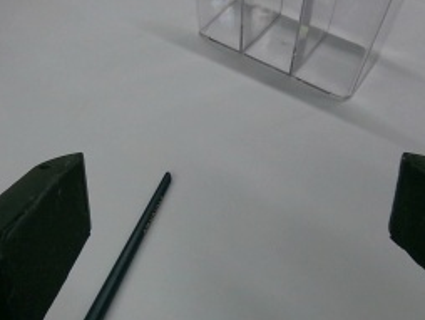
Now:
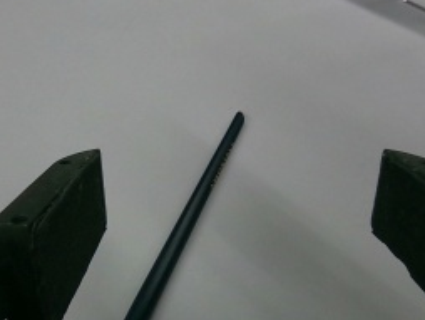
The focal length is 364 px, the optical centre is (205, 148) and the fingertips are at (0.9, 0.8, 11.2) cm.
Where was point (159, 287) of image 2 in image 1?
[101, 314]
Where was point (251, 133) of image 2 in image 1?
[178, 188]
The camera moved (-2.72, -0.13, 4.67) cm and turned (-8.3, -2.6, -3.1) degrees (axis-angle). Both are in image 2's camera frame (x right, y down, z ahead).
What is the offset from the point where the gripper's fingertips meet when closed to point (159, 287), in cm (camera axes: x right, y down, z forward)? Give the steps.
In image 1: (101, 314)
Lens distortion: small
Corrected for the turn = (101, 314) rotated by (8.3, 2.6, 3.1) degrees = (117, 247)
Shift in x = 117 - 159 = -42 px
Pixels from centre = 117 - 205 = -88 px
Depth = (focal length × move right - pixels from centre × move ahead) / shift = (364 × (-2.72) - (-88) × 4.67) / (-42) = (-990.08 - (-410.96)) / (-42) = -579.12 / (-42) = 13.8 cm
Right of the camera = (x - centre x) × depth / focal length = (159 - 205) × 13.8 / 364 = -1.7 cm
Down from the camera = (y - centre y) × depth / focal length = (287 - 148) × 13.8 / 364 = 5.3 cm
From the fingertips = (right, down, depth) - fingertips = (-1.7, 5.3, 13.8) - (0.9, 0.8, 11.2) = (-2.6, 4.5, 2.6) cm
If I closed now, would that point be between the fingertips? no
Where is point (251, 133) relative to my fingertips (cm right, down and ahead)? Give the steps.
In image 1: (178, 188)
Lens distortion: small
Corrected for the turn = (178, 188) rotated by (8.3, 2.6, 3.1) degrees = (194, 134)
Shift in x = 194 - 251 = -57 px
Pixels from centre = 194 - 205 = -11 px
Depth = (focal length × move right - pixels from centre × move ahead) / shift = (364 × (-2.72) - (-11) × 4.67) / (-57) = (-990.08 - (-51.37)) / (-57) = -938.71 / (-57) = 16.5 cm
Right of the camera = (x - centre x) × depth / focal length = (251 - 205) × 16.5 / 364 = 2.1 cm
Down from the camera = (y - centre y) × depth / focal length = (133 - 148) × 16.5 / 364 = -0.7 cm
From the fingertips = (right, down, depth) - fingertips = (2.1, -0.7, 16.5) - (0.9, 0.8, 11.2) = (1.2, -1.5, 5.3) cm
If I closed now, would that point be between the fingertips? no
